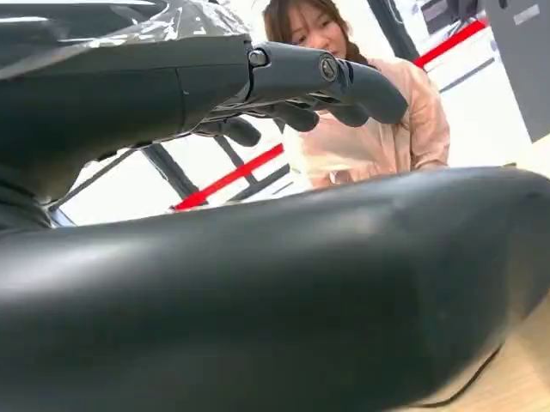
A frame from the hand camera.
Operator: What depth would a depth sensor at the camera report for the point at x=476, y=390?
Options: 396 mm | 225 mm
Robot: 396 mm
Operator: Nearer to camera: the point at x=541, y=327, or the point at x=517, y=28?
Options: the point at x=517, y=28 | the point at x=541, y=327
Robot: the point at x=541, y=327
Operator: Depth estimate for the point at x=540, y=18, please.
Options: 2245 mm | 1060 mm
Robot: 1060 mm
